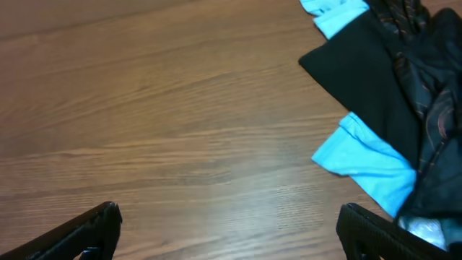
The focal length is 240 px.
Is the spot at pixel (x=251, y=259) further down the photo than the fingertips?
Yes.
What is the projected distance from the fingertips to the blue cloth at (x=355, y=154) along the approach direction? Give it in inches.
8.4 in.
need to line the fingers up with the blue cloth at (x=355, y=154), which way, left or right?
Right.
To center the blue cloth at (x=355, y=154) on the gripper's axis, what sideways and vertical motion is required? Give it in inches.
Right by 7.0 in, down by 3.9 in.
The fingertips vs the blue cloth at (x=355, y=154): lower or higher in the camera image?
Lower.
